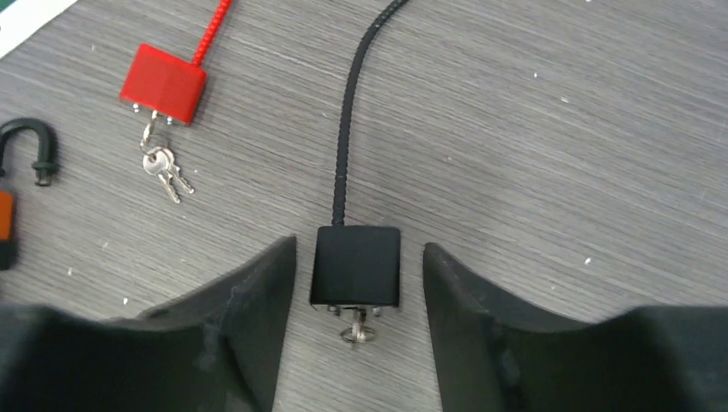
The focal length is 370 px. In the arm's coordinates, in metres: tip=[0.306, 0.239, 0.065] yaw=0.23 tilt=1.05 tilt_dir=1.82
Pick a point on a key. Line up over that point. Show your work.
Key: at (155, 162)
Going straight down, the gripper lands at: (358, 249)
Gap right in the image ≈ -0.114 m
Gap up in the image ≈ 0.048 m
Image right, in the arm's axes = (cos(yaw), sin(yaw)) = (cos(0.23), sin(0.23)) = (0.974, 0.228)
Image up, in the arm's axes = (-sin(yaw), cos(yaw)) = (-0.228, 0.974)
Move = gap right × image right + gap up × image up = -0.114 × (0.974, 0.228) + 0.048 × (-0.228, 0.974) = (-0.122, 0.021) m
New position = tip + move = (0.306, 0.239) + (-0.122, 0.021) = (0.184, 0.260) m
Distance to move = √((-0.122)² + 0.021²) = 0.124 m
Lined up already (within 0.02 m)? 0.124 ≥ 0.02, so no
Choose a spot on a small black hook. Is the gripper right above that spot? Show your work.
Small black hook: at (46, 167)
Going straight down, the gripper lands at: (358, 249)
Gap right in the image ≈ -0.168 m
Gap up in the image ≈ 0.043 m
Image right, in the arm's axes = (cos(yaw), sin(yaw)) = (cos(0.23), sin(0.23)) = (0.974, 0.228)
Image up, in the arm's axes = (-sin(yaw), cos(yaw)) = (-0.228, 0.974)
Move = gap right × image right + gap up × image up = -0.168 × (0.974, 0.228) + 0.043 × (-0.228, 0.974) = (-0.173, 0.004) m
New position = tip + move = (0.306, 0.239) + (-0.173, 0.004) = (0.133, 0.243) m
Distance to move = √((-0.173)² + 0.004²) = 0.173 m
Lined up (within 0.02 m)? 0.173 ≥ 0.02, so no
